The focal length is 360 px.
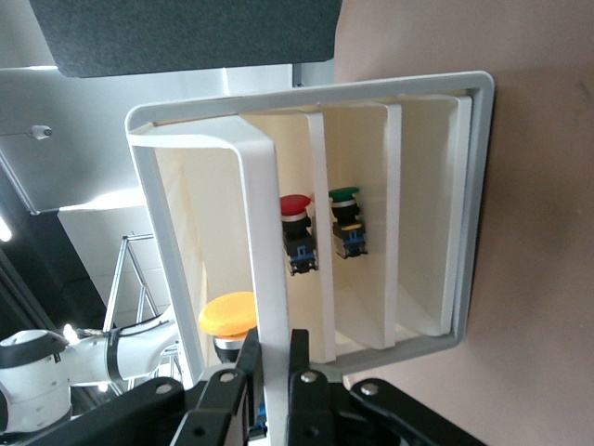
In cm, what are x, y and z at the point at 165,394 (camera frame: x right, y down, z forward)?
(-4.0, 5.0, 10.6)

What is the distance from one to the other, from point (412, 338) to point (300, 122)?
0.27m

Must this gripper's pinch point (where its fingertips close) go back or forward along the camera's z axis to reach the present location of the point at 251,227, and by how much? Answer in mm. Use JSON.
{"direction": "back", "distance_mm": 32}

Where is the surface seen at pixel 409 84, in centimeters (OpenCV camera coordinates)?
(8.5, -11.1, 27.8)

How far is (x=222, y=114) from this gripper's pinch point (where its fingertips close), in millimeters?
174

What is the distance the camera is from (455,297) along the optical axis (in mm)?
379

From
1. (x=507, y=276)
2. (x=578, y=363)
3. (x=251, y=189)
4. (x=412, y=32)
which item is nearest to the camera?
(x=251, y=189)

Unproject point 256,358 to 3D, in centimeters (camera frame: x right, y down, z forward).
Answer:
(-1.6, 5.0, 13.6)

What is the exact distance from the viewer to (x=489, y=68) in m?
0.30

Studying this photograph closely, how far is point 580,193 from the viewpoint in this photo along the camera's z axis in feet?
0.79

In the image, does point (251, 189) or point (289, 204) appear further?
point (289, 204)

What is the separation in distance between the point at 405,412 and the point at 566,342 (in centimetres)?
24.1

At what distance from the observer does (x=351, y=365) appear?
37.4 centimetres

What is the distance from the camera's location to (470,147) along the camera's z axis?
1.044 feet

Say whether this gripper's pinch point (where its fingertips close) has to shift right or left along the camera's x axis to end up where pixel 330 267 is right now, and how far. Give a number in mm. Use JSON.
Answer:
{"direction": "right", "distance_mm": 39}

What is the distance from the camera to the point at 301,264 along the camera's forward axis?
372 mm

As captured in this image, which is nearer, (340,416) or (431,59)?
(340,416)

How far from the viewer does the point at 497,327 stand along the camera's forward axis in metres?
0.34

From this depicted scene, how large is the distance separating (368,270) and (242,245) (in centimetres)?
14.5

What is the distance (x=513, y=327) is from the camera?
1.048ft

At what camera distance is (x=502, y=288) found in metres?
0.33

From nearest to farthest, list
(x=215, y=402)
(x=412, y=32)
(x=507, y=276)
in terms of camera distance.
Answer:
(x=215, y=402)
(x=507, y=276)
(x=412, y=32)

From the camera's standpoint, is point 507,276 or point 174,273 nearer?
point 174,273

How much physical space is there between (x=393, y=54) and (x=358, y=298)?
31.7cm

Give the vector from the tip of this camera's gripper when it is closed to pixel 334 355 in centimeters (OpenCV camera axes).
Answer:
(4.6, 7.0, 20.5)

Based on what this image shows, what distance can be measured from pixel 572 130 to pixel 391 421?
24.4cm

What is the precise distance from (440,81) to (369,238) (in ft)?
0.56
